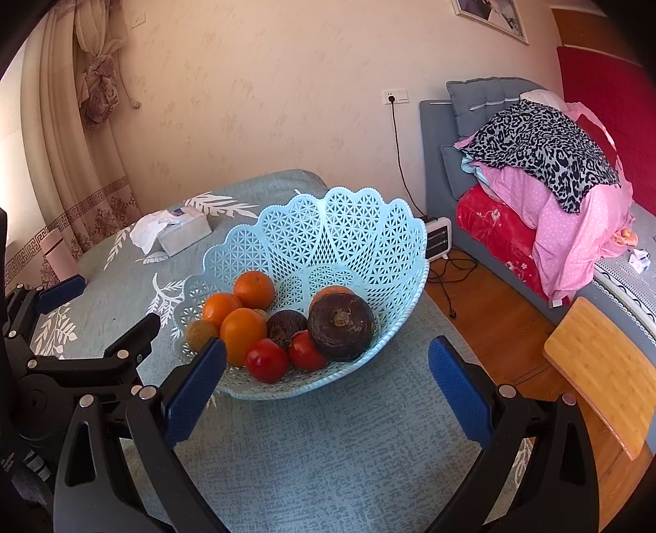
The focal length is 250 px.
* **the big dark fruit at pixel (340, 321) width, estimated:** 3.8cm
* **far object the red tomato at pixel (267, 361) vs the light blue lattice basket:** the light blue lattice basket
